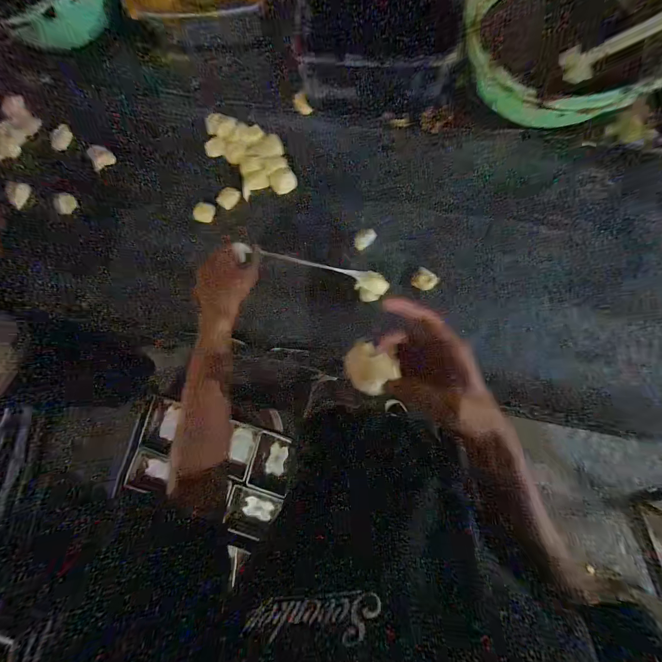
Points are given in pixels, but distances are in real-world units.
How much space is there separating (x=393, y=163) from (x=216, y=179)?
0.363m

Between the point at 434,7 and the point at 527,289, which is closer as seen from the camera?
the point at 527,289

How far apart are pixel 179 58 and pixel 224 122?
0.467 ft

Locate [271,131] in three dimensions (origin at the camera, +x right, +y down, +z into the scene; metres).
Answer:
(-0.126, -0.423, 0.663)

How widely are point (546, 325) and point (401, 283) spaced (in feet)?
0.799

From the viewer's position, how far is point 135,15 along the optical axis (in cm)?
61.9

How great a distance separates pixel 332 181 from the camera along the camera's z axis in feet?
2.092

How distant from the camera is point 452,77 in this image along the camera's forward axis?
571 mm

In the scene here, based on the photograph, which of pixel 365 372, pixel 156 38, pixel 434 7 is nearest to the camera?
pixel 365 372

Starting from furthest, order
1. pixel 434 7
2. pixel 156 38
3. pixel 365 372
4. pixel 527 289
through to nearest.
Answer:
pixel 156 38 → pixel 434 7 → pixel 527 289 → pixel 365 372

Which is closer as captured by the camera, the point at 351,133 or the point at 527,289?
the point at 527,289

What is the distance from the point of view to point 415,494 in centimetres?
32.3

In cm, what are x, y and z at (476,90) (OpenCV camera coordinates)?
(26.2, -43.2, 55.9)

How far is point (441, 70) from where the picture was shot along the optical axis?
0.573m

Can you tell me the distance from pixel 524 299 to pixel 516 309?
1.9 cm

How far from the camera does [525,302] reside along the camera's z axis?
1.595 ft

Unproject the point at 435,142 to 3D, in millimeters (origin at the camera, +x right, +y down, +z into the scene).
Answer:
(207, -373, 615)

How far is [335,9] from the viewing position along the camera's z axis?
1.890ft

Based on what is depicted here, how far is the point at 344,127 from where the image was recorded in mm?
647

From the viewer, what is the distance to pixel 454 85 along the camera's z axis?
57.4 centimetres

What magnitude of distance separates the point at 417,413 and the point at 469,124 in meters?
0.561

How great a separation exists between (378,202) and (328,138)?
7.13 inches

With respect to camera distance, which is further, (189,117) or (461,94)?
(189,117)
